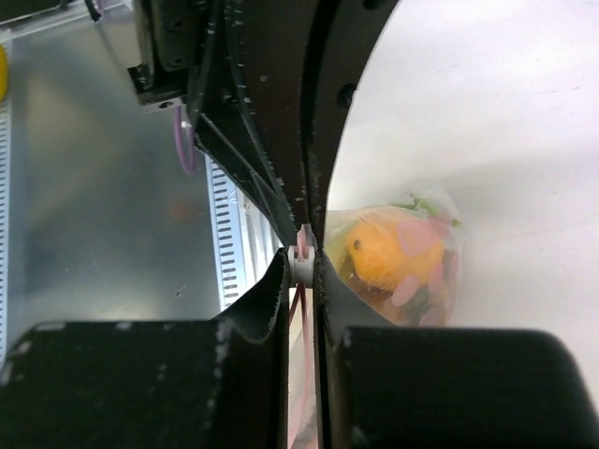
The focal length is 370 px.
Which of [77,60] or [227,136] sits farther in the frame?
[77,60]

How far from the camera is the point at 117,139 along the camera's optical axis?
0.583m

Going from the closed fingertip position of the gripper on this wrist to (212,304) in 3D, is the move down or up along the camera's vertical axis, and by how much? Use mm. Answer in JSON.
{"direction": "down", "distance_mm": 87}

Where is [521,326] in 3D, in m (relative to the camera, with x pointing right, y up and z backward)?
(0.248, -0.113, -0.412)

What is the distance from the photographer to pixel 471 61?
0.489 meters

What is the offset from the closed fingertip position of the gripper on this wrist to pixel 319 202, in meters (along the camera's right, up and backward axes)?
(0.008, 0.027, -0.003)

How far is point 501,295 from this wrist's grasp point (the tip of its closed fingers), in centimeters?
36.3

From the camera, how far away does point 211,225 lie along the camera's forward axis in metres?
0.517

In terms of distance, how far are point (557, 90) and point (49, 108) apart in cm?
78.2

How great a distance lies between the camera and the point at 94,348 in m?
0.033

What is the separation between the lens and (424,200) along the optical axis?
452mm

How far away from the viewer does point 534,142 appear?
0.450m

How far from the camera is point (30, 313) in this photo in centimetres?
55.4

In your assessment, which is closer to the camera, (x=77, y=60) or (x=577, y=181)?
(x=577, y=181)

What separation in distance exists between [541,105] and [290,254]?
46.2cm

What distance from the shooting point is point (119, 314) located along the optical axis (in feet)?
1.707

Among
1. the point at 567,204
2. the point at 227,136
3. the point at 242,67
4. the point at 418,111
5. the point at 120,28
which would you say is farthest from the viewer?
the point at 120,28

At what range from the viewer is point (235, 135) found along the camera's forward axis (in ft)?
0.434

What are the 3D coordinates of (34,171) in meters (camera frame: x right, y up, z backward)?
(-0.452, 0.094, -0.607)

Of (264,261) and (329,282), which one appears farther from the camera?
(264,261)

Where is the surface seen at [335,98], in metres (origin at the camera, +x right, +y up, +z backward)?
(0.011, 0.045, -0.127)

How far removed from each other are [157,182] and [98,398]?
22.21 inches

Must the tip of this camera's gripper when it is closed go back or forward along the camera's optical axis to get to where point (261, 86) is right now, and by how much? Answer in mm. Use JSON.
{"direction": "back", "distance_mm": 38}

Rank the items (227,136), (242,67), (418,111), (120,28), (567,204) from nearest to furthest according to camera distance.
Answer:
(242,67), (227,136), (567,204), (418,111), (120,28)

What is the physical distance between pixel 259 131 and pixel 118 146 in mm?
545

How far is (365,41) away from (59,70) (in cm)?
72.8

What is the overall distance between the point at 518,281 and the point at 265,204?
0.383 m
